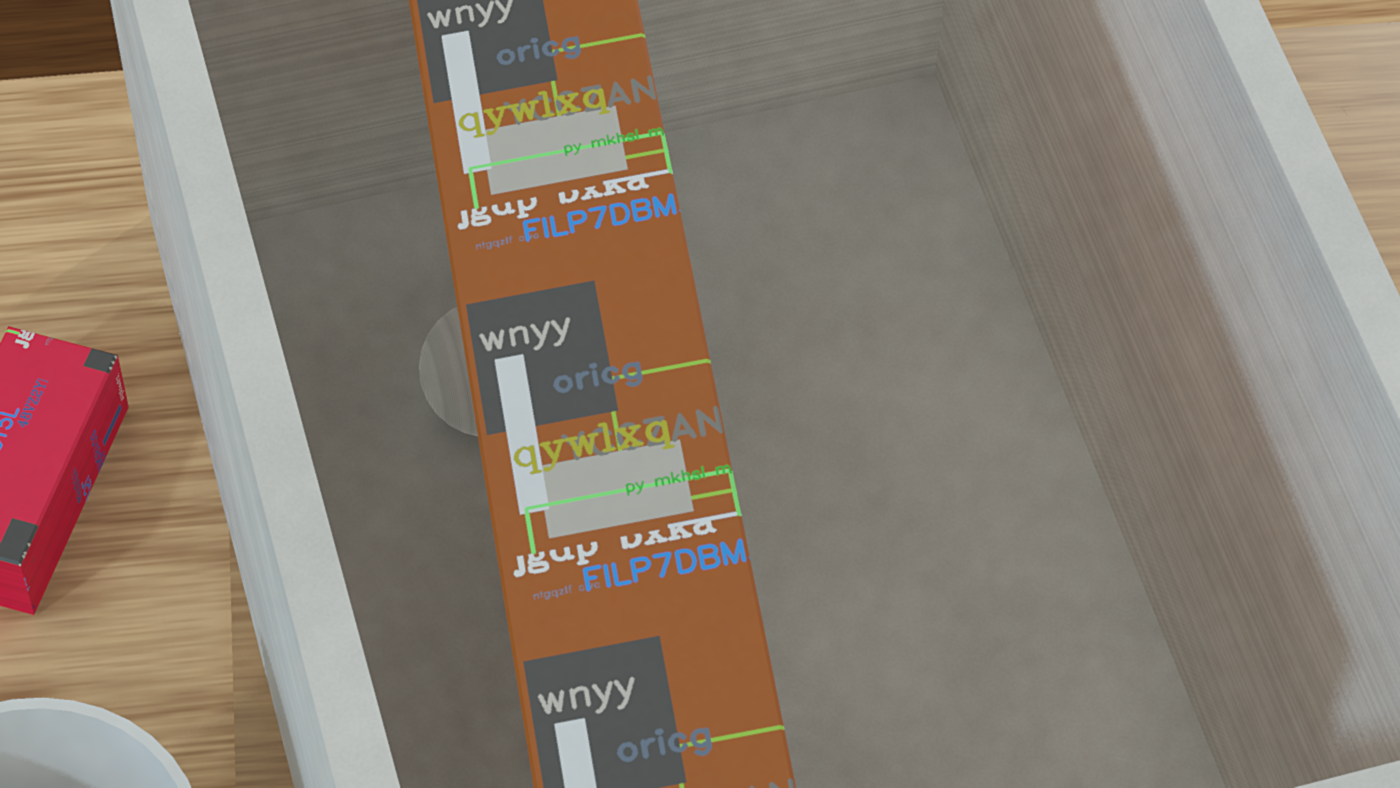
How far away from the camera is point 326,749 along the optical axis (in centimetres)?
73.4

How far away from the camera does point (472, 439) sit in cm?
103.1

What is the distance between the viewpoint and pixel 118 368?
1017 mm

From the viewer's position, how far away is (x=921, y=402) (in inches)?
41.02

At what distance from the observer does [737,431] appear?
3.395 ft

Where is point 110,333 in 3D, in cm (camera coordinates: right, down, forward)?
(-17.6, -1.8, 105.2)

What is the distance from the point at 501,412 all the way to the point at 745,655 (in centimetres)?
8.1

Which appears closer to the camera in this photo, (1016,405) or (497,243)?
(497,243)

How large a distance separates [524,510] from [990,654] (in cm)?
26.9

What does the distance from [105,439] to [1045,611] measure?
10.84 inches

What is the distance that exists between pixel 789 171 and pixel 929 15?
64 millimetres

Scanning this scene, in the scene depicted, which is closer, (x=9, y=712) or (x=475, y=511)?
(x=9, y=712)

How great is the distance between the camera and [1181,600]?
3.204 feet

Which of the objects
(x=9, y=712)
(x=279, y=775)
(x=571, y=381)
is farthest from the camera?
(x=279, y=775)

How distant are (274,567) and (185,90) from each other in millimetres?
121

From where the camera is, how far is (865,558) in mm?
1013

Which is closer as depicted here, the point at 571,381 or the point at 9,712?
the point at 571,381

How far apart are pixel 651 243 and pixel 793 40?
0.293m

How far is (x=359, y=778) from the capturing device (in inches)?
28.74

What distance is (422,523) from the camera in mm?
1015

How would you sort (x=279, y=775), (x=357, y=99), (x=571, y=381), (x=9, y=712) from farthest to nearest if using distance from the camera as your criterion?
(x=357, y=99) > (x=279, y=775) > (x=9, y=712) > (x=571, y=381)

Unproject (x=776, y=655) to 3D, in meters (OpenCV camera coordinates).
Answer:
(0.022, 0.074, 0.995)

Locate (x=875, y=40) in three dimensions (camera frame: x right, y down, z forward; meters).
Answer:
(0.054, -0.109, 1.085)
